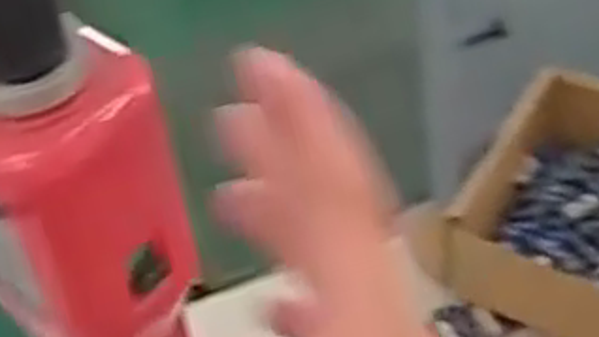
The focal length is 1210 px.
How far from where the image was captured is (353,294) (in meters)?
0.244

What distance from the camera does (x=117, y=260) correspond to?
220mm

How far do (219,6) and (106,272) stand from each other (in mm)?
796

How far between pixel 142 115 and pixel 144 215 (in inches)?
0.84

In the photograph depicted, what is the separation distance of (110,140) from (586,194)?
44.1cm

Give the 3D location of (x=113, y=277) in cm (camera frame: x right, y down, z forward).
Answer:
(-3.4, 2.0, 22.1)

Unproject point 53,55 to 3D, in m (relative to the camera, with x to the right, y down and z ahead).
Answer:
(-0.039, -0.018, 0.195)

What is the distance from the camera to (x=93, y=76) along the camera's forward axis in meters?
0.202

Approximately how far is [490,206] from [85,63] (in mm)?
424

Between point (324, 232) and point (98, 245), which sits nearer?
point (98, 245)

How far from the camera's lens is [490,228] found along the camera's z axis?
0.599m

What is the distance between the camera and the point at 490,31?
56.3cm

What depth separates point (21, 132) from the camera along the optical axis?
19.7 cm

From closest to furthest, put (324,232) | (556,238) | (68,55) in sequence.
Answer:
(68,55), (324,232), (556,238)

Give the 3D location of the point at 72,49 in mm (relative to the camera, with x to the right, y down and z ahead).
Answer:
(-37, -19, 199)

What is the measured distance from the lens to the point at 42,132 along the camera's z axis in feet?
0.651

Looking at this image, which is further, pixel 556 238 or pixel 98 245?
pixel 556 238

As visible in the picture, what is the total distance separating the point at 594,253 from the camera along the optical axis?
590 millimetres

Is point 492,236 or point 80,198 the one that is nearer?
point 80,198

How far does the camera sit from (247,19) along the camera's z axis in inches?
38.55

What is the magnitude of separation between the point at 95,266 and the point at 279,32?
76.7cm

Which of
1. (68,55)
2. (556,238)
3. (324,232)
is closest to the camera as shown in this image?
(68,55)

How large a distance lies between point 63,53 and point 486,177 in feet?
1.391
